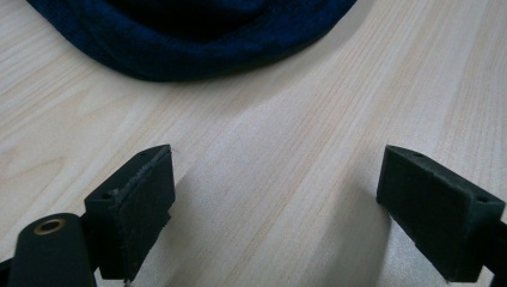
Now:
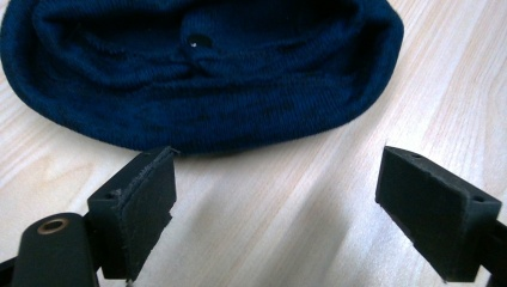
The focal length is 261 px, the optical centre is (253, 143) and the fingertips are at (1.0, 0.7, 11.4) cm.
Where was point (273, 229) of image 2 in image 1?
[278, 229]
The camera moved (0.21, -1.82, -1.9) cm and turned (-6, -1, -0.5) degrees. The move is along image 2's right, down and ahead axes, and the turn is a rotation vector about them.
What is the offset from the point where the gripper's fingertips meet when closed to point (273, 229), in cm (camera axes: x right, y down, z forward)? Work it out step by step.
Same point in image 1: (278, 229)
Lens distortion: small
With the camera's turn undone = (278, 229) rotated by (6, 1, 0.5) degrees = (281, 200)
Shift in y = 200 - 229 = -29 px
Pixels from centre = 200 - 143 = 57 px
Depth = (focal length * move down - pixels from centre * move ahead) / shift = (261 * (-1.82) - 57 * (-1.9)) / (-29) = (-475.02 - (-108.3)) / (-29) = -366.72 / (-29) = 12.6 cm
Right of the camera = (x - centre x) * depth / focal length = (273 - 253) * 12.6 / 261 = 1.0 cm
Down from the camera = (y - centre y) * depth / focal length = (229 - 143) * 12.6 / 261 = 4.2 cm
From the fingertips = (right, down, depth) - fingertips = (1.0, 4.2, 12.6) - (1.0, 0.7, 11.4) = (0.0, 3.5, 1.2) cm
Would closing now pinch that exact spot? no
